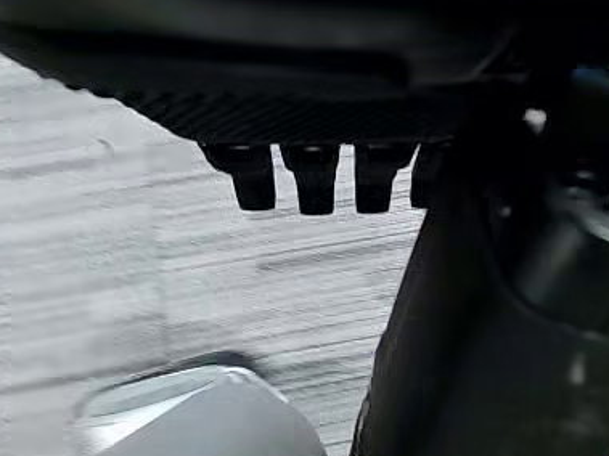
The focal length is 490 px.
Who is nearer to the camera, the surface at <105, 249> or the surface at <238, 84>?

the surface at <238, 84>

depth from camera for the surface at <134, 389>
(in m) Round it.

0.60 metres

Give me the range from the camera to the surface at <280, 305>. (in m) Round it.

0.63 metres

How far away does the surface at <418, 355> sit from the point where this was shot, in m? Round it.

0.06 metres

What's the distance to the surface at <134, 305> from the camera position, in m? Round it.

0.64 metres

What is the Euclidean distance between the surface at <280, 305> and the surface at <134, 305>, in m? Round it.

0.19 metres

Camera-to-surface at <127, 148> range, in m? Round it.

0.71 metres

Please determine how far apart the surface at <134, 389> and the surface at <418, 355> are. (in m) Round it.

0.62 metres

